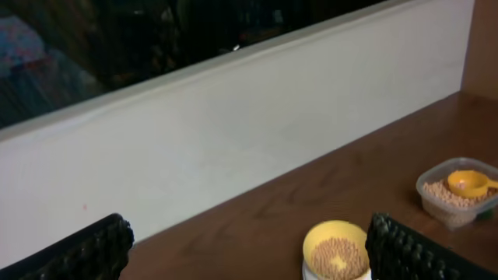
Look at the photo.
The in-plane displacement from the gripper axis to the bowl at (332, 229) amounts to 158 mm right and 294 mm down.
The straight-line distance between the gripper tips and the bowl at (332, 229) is 442 mm.
